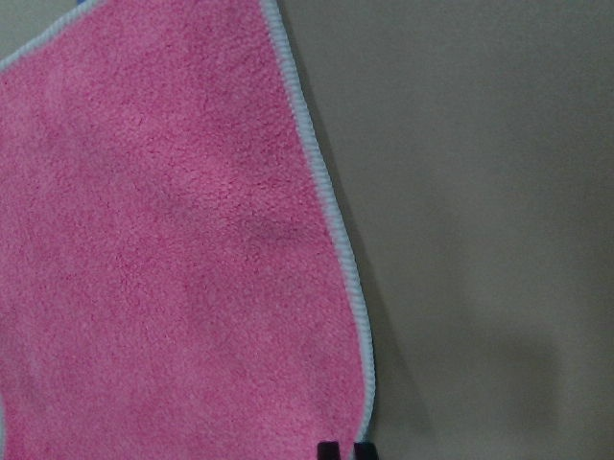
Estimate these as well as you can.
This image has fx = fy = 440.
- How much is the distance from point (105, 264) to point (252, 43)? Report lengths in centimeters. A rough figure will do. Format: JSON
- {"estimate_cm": 13}
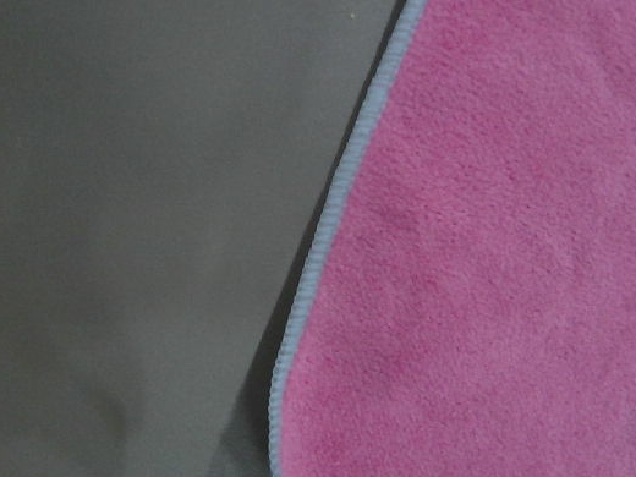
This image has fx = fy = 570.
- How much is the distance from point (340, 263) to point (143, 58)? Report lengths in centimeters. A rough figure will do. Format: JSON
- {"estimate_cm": 8}
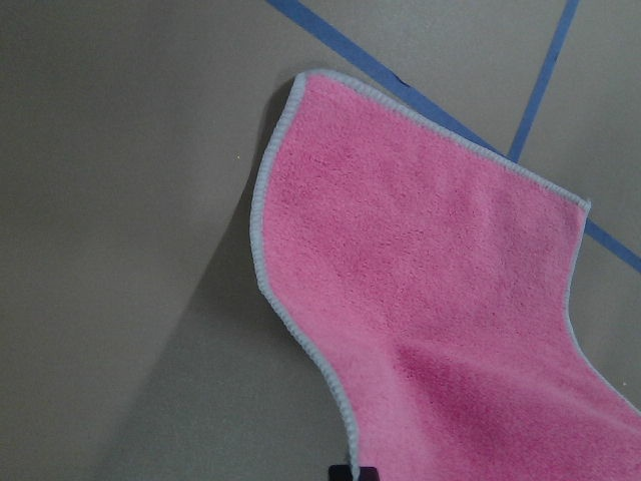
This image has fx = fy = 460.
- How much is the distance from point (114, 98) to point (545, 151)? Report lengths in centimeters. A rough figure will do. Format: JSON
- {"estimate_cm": 27}
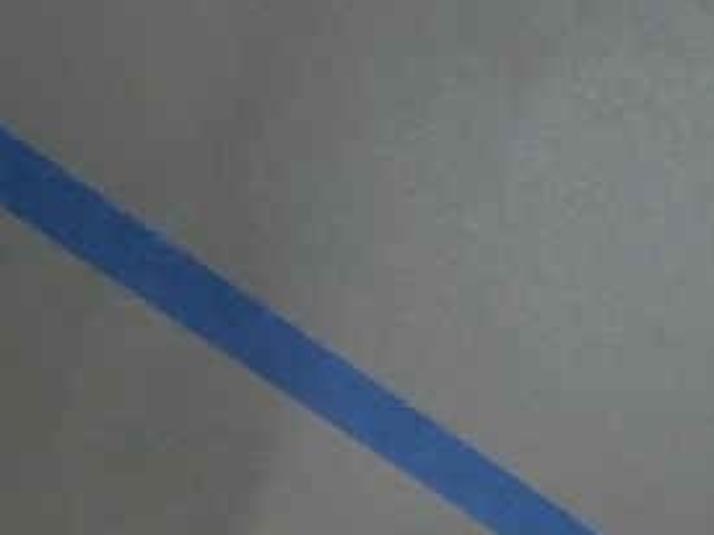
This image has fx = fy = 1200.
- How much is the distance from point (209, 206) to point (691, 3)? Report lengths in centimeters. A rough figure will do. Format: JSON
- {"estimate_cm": 10}
